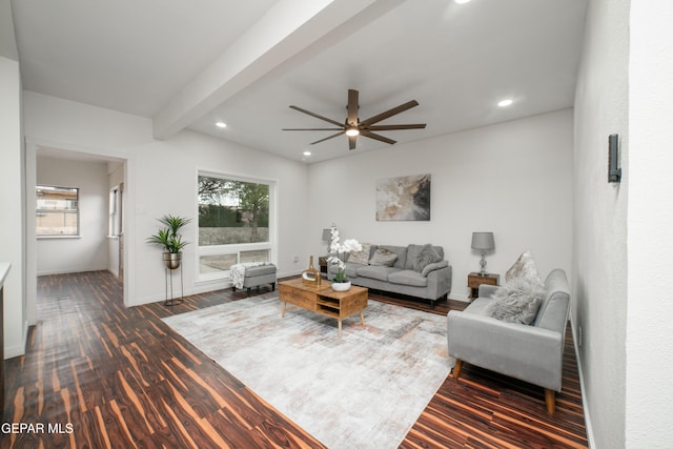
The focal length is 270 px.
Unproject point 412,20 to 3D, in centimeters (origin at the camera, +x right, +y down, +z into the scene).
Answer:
(61, -164, 216)

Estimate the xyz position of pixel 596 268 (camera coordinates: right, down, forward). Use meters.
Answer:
(1.48, 0.25, 1.52)

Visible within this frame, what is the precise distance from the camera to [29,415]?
1.83 metres

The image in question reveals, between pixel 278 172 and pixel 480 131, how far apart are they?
428cm

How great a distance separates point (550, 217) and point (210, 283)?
19.1ft

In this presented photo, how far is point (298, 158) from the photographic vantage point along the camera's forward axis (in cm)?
665

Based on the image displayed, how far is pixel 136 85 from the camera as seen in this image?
10.9 ft

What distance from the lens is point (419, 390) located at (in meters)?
2.13

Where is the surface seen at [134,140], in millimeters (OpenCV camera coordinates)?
(-3181, -1322, 4219)

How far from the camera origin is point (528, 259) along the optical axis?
2.88 m

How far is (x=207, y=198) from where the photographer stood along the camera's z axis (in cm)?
538

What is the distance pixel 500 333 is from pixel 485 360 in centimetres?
26

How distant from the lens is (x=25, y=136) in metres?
3.33

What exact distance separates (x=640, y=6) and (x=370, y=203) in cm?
516

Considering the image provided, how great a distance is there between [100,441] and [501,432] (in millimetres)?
2477

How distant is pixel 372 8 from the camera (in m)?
1.88

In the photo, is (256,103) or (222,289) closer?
(256,103)

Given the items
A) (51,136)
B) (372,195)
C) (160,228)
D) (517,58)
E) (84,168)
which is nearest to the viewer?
(517,58)

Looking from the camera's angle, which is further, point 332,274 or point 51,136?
point 332,274

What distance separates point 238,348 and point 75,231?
717 centimetres

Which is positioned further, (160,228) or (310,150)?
(310,150)

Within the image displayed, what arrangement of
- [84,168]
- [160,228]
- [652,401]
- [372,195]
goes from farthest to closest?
[84,168], [372,195], [160,228], [652,401]

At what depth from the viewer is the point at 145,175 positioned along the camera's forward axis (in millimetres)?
4352
